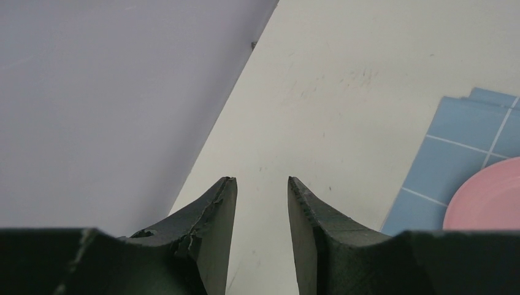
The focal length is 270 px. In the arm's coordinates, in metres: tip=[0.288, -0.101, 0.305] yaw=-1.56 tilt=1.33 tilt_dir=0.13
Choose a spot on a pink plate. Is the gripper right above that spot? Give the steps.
Pink plate: pixel (484, 204)
Spot straight below the gripper: (346, 236)
Gap right in the picture ~ 0.167 m
Gap up in the picture ~ 0.025 m
Picture right, in the arm's axes = (cos(yaw), sin(yaw)) = (cos(-1.56), sin(-1.56)) = (0.011, -1.000)
Picture up, in the arm's axes = (-sin(yaw), cos(yaw)) = (1.000, 0.011)
Move = gap right * picture right + gap up * picture up = 0.167 * (0.011, -1.000) + 0.025 * (1.000, 0.011) = (0.027, -0.167) m
Target = tip + move = (0.288, -0.101) + (0.027, -0.167) = (0.315, -0.268) m
Length of the move = sqrt(0.027**2 + (-0.167)**2) = 0.169 m
Lined up (within 0.02 m)? 0.169 >= 0.02, so no
